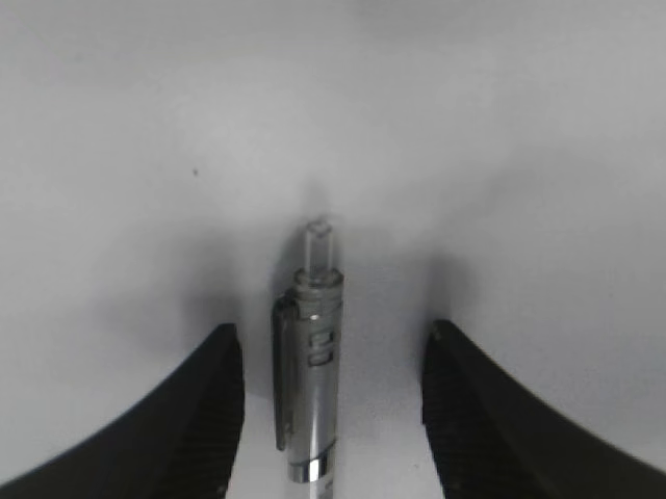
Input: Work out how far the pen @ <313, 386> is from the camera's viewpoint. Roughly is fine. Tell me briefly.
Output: 11 centimeters or so.
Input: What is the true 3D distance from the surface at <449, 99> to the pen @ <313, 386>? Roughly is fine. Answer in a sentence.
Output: That's roughly 7 centimeters.
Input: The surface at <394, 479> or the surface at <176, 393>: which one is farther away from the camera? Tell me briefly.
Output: Probably the surface at <394, 479>.
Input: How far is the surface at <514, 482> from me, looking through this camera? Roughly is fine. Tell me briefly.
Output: 7 centimeters from the camera.
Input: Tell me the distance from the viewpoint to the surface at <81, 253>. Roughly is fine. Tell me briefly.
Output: 12 centimeters from the camera.
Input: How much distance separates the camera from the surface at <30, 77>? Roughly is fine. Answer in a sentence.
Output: I'd say 10 centimeters.
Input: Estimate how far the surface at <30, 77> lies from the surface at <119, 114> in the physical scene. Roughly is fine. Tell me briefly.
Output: Close to 2 centimeters.
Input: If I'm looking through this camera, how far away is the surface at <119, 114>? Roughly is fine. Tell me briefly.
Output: Roughly 11 centimeters.
